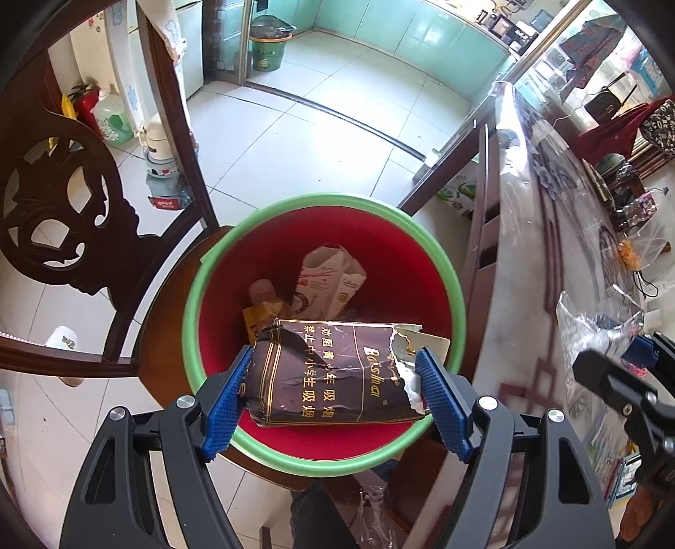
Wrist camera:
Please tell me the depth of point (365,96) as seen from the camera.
1317mm
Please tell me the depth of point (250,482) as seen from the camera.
650mm
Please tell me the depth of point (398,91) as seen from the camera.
1445mm
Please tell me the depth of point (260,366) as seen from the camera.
94mm
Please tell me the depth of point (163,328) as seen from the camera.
382mm
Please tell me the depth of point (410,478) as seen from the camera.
194mm
